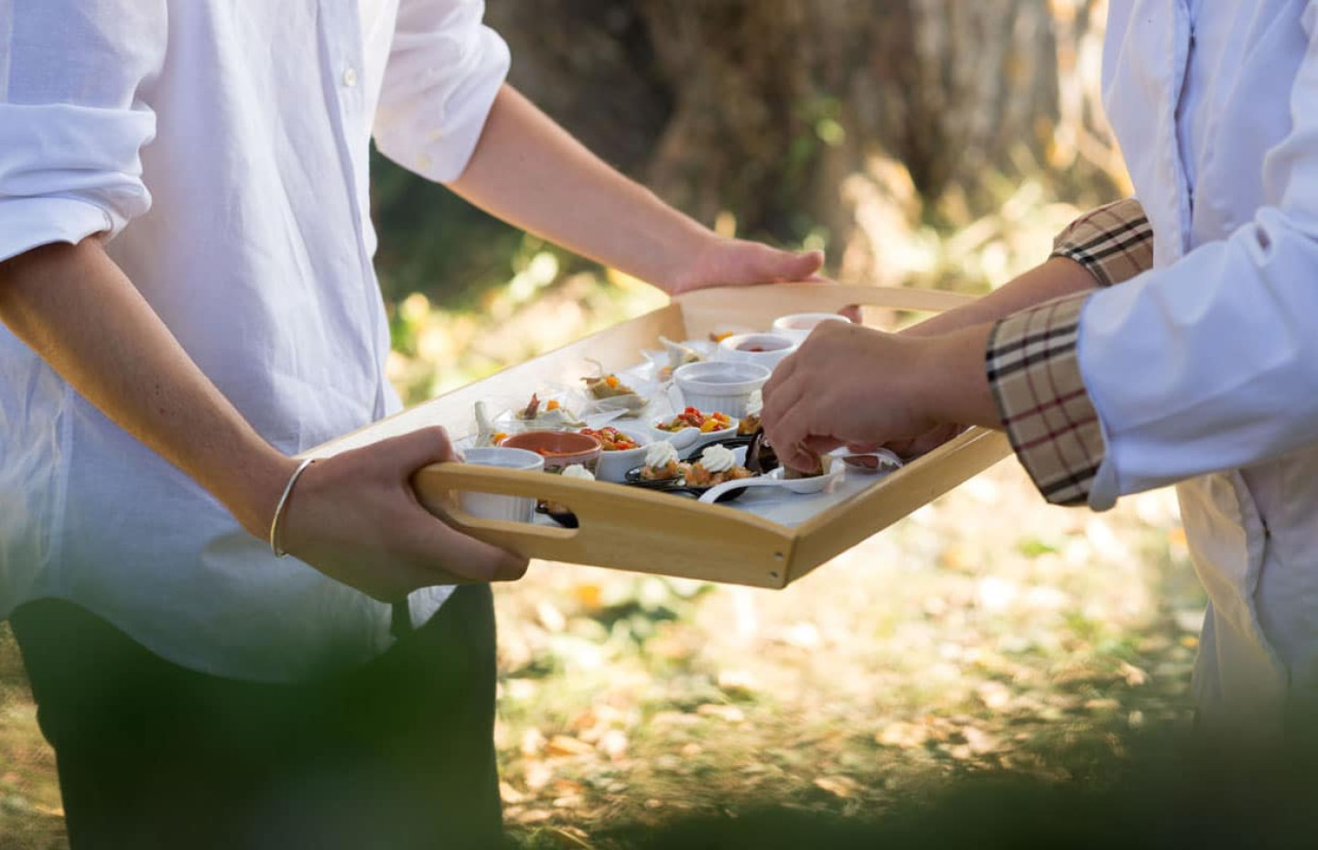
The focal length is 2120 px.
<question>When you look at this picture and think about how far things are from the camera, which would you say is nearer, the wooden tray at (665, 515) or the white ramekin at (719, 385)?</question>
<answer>the wooden tray</answer>
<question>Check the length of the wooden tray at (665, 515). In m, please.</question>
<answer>0.493 metres</answer>
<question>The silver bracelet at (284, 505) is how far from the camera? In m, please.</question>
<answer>1.505 metres</answer>
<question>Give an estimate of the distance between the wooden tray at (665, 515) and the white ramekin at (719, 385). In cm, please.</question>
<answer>36.0 centimetres</answer>
